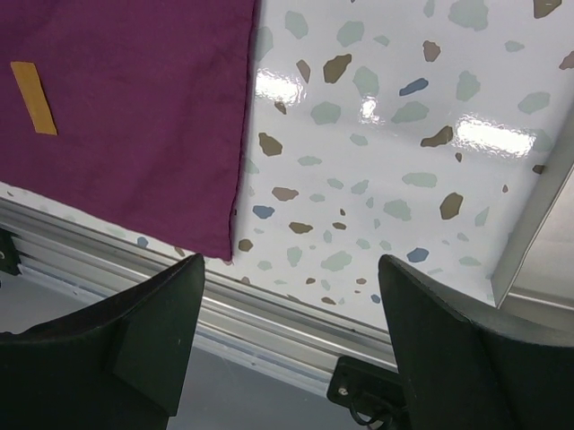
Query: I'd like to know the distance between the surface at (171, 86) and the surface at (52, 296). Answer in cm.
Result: 37.5cm
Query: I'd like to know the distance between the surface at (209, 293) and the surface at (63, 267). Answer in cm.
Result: 20.0cm
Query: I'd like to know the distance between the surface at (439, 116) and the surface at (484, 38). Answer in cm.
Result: 4.4cm
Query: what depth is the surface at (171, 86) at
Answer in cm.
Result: 24.2cm
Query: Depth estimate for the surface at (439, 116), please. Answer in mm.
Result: 203mm
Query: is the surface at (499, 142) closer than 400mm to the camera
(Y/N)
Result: Y
